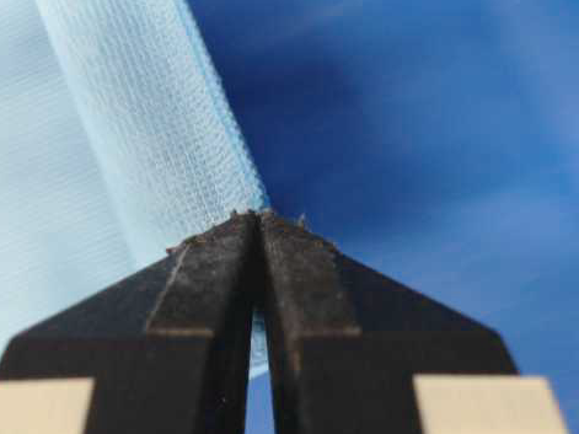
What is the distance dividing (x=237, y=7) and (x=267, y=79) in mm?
21

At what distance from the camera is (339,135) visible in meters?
0.214

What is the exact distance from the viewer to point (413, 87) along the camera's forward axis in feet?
0.707

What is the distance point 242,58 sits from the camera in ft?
0.707

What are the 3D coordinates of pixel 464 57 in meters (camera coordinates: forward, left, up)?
(0.216, -0.047, 0.043)

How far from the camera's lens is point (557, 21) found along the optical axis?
8.56 inches

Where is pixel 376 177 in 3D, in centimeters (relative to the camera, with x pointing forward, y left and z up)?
(21.4, -2.3, 1.0)

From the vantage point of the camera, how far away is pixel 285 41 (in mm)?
216

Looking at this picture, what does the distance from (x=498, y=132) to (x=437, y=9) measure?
3.7 centimetres

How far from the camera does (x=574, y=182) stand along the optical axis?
0.215 meters

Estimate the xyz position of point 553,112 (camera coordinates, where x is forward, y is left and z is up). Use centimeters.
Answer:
(21.6, -7.1, 2.8)

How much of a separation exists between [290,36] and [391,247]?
0.063 m

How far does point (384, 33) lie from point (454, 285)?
2.75 inches

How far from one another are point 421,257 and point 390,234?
1.0 centimetres

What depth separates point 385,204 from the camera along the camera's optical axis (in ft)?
0.700

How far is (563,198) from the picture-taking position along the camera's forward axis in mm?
214

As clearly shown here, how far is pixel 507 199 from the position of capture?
0.702 ft
